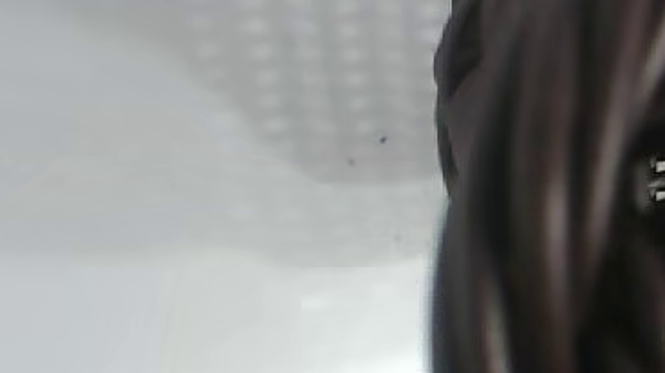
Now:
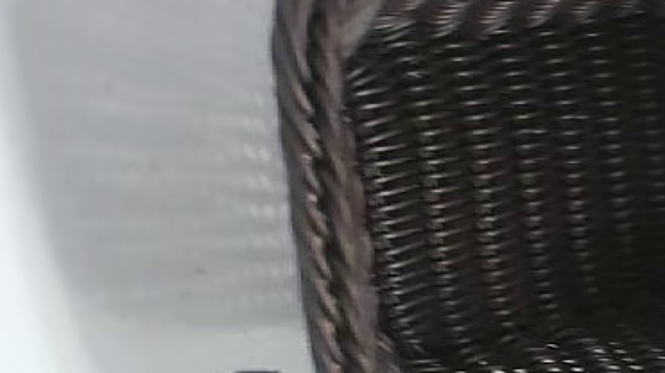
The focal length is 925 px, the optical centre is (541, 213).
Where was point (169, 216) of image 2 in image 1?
[377, 47]
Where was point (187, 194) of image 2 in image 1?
[410, 29]
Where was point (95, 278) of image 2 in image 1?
[256, 86]
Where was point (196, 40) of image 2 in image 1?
out of view
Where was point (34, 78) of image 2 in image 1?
out of view
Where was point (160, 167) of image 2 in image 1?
out of view
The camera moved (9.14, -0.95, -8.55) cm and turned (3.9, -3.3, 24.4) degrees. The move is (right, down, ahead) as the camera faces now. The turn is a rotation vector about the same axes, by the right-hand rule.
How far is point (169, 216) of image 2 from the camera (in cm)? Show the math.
Match in image 1: (377, 47)
Lens distortion: small
Without the rotation = (377, 47) rotated by (-3.9, 3.3, -24.4) degrees = (391, 181)
Parallax in x = 391 - 169 = 222 px
Pixels from centre = 391 - 541 = -150 px
Depth = (focal length * move right - pixels from centre * move ahead) / parallax = (925 * 9.14 - (-150) * (-8.55)) / 222 = (8454.5 - 1282.5) / 222 = 7172 / 222 = 32.3 cm
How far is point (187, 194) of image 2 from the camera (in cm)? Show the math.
Match in image 1: (410, 29)
Lens distortion: small
Without the rotation = (410, 29) rotated by (-3.9, 3.3, -24.4) degrees = (413, 151)
Parallax in x = 413 - 187 = 226 px
Pixels from centre = 413 - 541 = -128 px
Depth = (focal length * move right - pixels from centre * move ahead) / parallax = (925 * 9.14 - (-128) * (-8.55)) / 226 = (8454.5 - 1094.4) / 226 = 7360.1 / 226 = 32.6 cm
